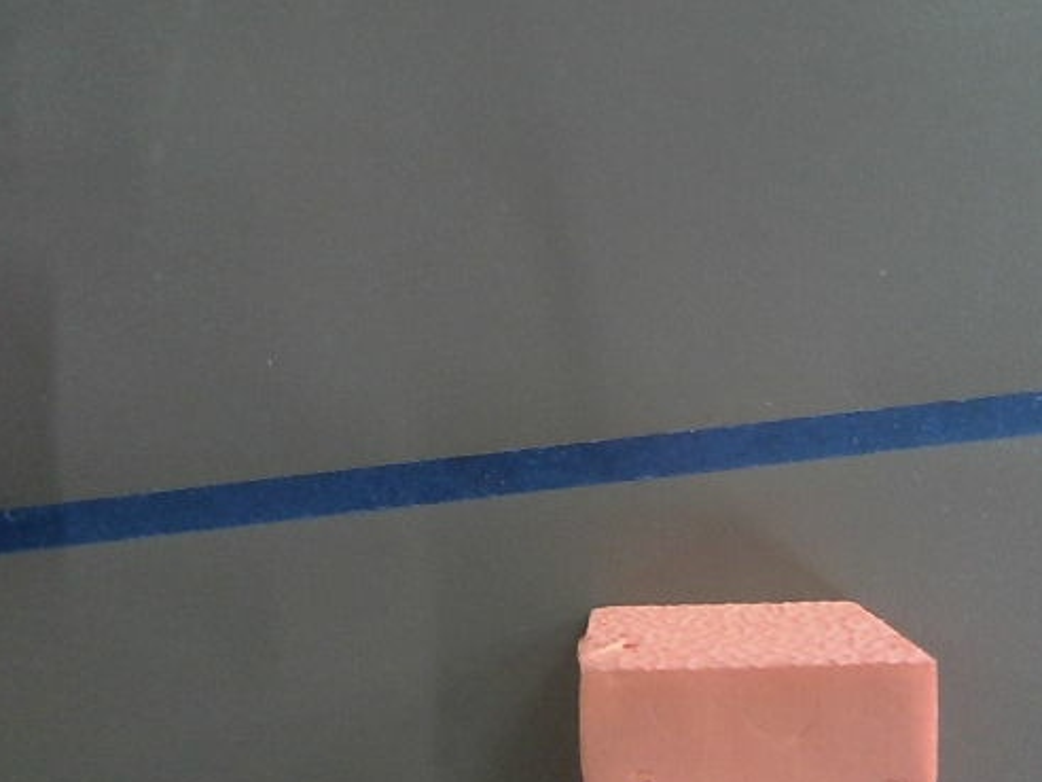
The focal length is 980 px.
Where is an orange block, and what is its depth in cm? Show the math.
Position in the image: (763, 736)
Edges: (583, 756), (935, 756)
Size in pixels = 935 - 583 = 352 px
Actual size ≈ 5.7 cm
Depth = focal length * actual size / size in pixels = 980 * 5.7 / 352 = 15.9 cm
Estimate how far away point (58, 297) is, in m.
0.219
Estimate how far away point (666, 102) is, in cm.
22.3
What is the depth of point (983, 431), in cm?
22.2
